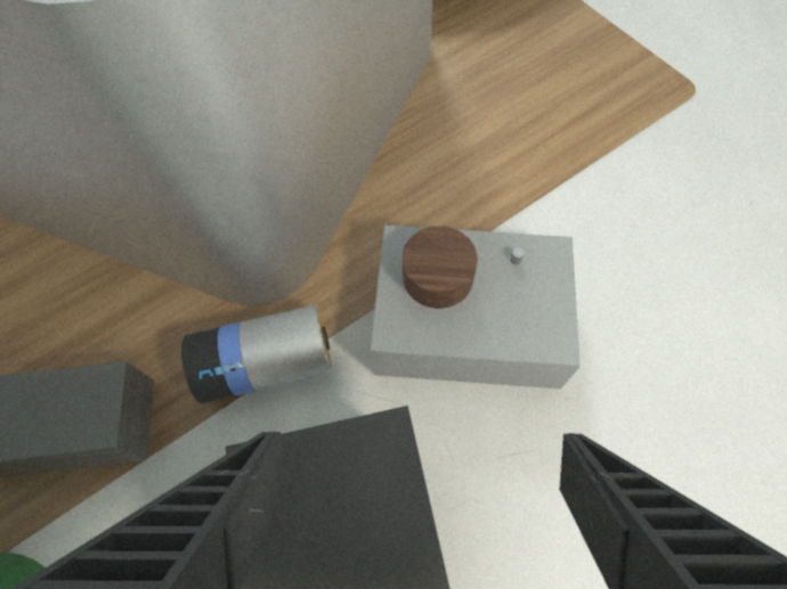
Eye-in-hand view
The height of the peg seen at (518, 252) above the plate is 0.7 cm.
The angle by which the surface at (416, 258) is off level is 0°.
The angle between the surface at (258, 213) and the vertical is 0°.
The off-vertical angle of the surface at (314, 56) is 0°.
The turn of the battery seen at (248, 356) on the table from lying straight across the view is 14°.
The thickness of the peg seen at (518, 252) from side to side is 0.5 cm.
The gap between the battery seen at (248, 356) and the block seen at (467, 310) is 1.9 cm.
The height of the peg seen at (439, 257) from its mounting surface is 1.7 cm.
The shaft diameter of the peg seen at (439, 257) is 3.3 cm.
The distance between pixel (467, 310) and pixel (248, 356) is 9.9 cm.
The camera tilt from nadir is 27°.
